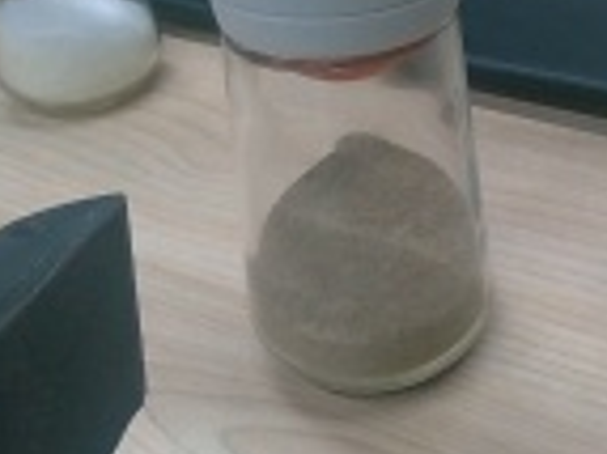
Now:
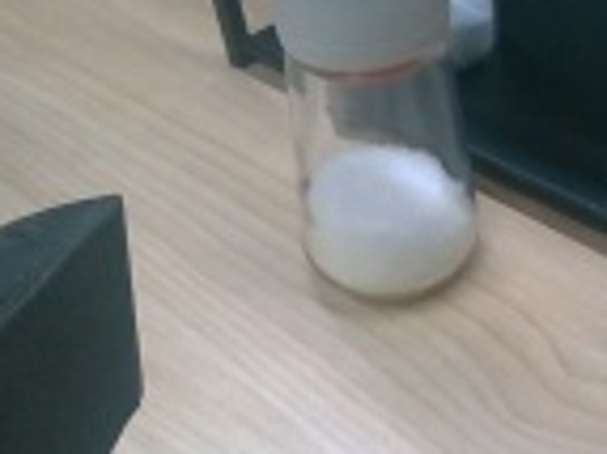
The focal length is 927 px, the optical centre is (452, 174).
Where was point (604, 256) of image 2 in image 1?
hidden
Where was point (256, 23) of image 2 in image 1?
out of view
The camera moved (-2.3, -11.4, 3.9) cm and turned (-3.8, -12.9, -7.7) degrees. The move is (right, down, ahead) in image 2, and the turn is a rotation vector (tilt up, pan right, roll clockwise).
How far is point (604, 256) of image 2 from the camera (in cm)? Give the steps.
In image 1: hidden, so can't triangulate
Estimated depth ≈ 36.9 cm
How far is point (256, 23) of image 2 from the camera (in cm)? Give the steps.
In image 1: out of view, so can't triangulate
Estimated depth ≈ 55.2 cm
